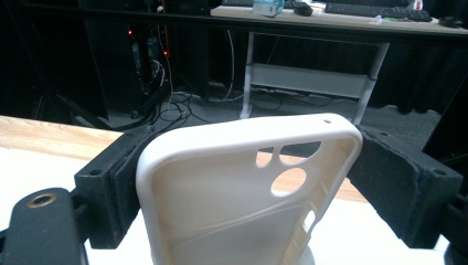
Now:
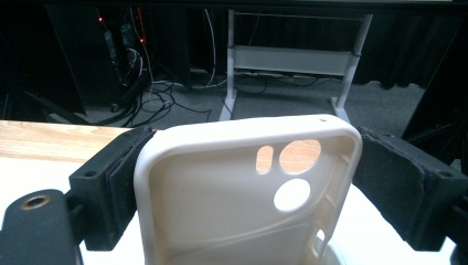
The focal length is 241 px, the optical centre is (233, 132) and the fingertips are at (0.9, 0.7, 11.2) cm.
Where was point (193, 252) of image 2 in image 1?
[195, 238]
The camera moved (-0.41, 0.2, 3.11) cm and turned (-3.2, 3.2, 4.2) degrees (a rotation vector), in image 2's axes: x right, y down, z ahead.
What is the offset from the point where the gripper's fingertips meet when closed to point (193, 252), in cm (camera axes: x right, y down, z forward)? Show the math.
Match in image 1: (195, 238)
Lens distortion: small
Corrected for the turn = (195, 238) rotated by (3.2, -3.2, -4.2) degrees = (189, 226)
Disparity in y = 226 - 252 = -26 px
Pixels from centre = 226 - 132 = 94 px
Depth = (focal length * move down - pixels from centre * move ahead) / disparity = (241 * 0.2 - 94 * 3.11) / (-26) = (48.2 - 292.34) / (-26) = -244.14 / (-26) = 9.4 cm
Right of the camera = (x - centre x) * depth / focal length = (193 - 233) * 9.4 / 241 = -1.6 cm
Down from the camera = (y - centre y) * depth / focal length = (252 - 132) * 9.4 / 241 = 4.7 cm
From the fingertips = (right, down, depth) - fingertips = (-1.6, 4.7, 9.4) - (0.9, 0.7, 11.2) = (-2.5, 4.0, -1.8) cm
Would closing now pinch that exact spot? no
